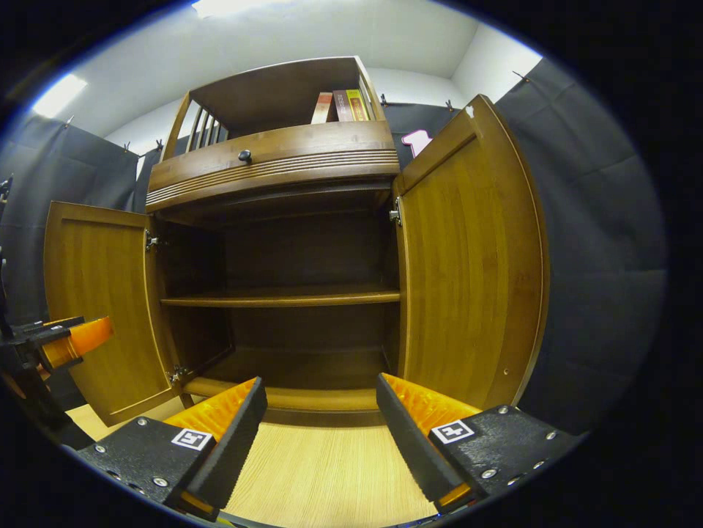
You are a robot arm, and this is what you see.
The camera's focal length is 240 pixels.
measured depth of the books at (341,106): 21.8in
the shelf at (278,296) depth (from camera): 17.7in
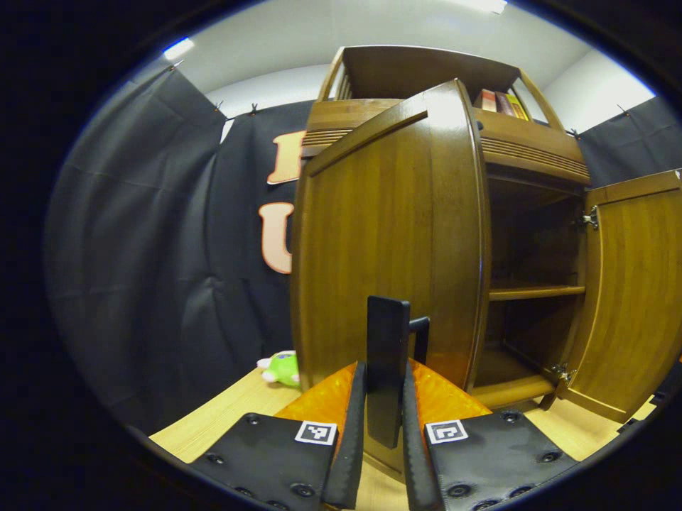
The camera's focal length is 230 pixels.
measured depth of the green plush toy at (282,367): 22.2in
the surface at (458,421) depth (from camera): 2.1in
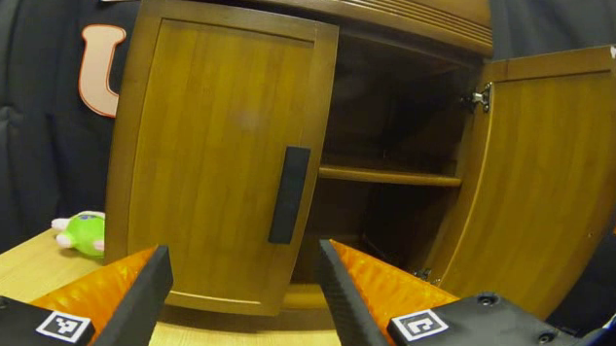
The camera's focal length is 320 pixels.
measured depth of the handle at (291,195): 15.6in
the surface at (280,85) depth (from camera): 15.3in
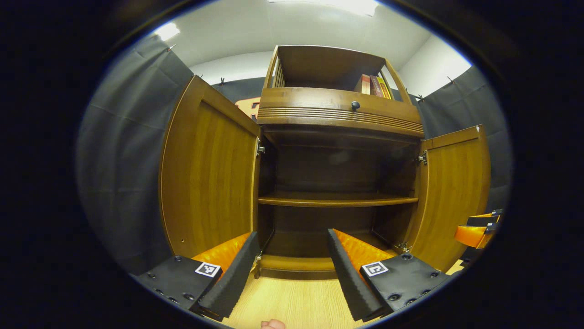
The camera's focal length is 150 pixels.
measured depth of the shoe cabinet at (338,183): 28.2in
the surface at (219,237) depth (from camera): 8.4in
